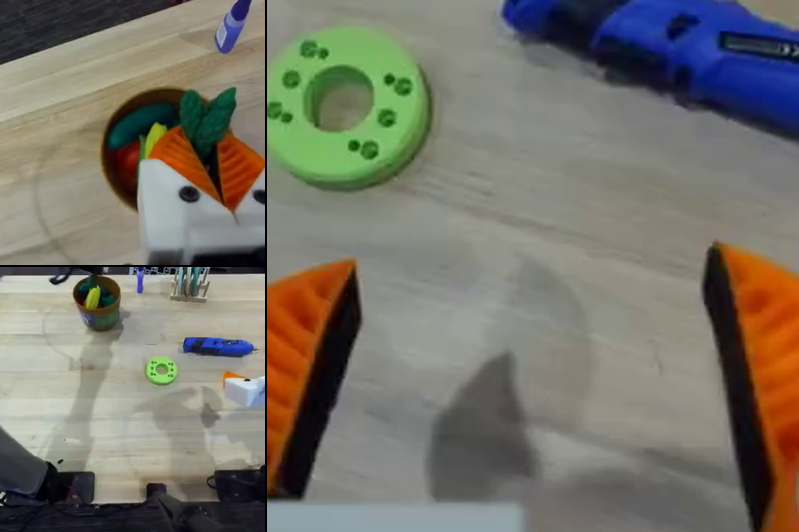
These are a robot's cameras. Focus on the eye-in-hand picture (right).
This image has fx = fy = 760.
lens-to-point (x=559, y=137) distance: 40.2 centimeters
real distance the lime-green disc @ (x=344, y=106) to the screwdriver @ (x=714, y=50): 19.7 centimeters
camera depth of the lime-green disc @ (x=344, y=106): 40.8 centimeters
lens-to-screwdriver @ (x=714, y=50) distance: 36.5 centimeters
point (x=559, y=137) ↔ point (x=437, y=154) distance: 6.6 centimeters
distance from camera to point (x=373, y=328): 38.4 centimeters
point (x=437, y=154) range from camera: 40.3 centimeters
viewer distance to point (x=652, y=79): 38.8 centimeters
